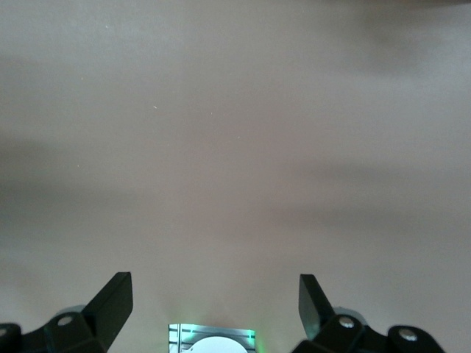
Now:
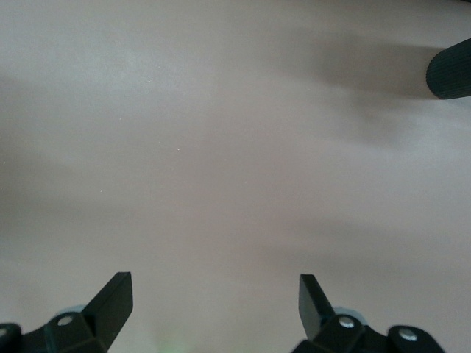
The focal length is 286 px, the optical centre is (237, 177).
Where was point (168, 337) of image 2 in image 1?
[178, 308]
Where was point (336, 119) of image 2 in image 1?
[340, 47]
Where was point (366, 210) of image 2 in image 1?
[382, 154]
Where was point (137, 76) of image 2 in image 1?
[92, 23]
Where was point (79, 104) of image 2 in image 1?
[31, 67]
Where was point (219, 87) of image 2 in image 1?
[193, 24]
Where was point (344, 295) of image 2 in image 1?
[360, 249]
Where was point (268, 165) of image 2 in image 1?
[262, 113]
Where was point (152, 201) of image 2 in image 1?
[137, 170]
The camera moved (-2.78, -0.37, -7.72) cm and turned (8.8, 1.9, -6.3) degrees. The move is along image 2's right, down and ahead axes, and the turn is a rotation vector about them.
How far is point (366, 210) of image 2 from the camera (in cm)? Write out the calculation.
Same point in image 1: (382, 154)
Lens distortion: small
Without the rotation = (382, 154) rotated by (-8.8, -1.9, 6.3) degrees = (370, 213)
Parallax in x = 370 - 366 = 4 px, too small to triangulate
Depth ~ 59.4 cm
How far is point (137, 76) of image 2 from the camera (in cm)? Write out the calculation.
Same point in image 1: (92, 23)
Lens distortion: small
Without the rotation = (92, 23) rotated by (-8.8, -1.9, 6.3) degrees = (105, 60)
Parallax in x = 105 - 137 = -32 px
Pixels from centre = 105 - 237 = -132 px
Depth = (focal length * move right - pixels from centre * move ahead) / parallax = (286 * (-2.78) - (-132) * (-7.72)) / (-32) = (-795.08 - 1019.04) / (-32) = -1814.12 / (-32) = 56.7 cm
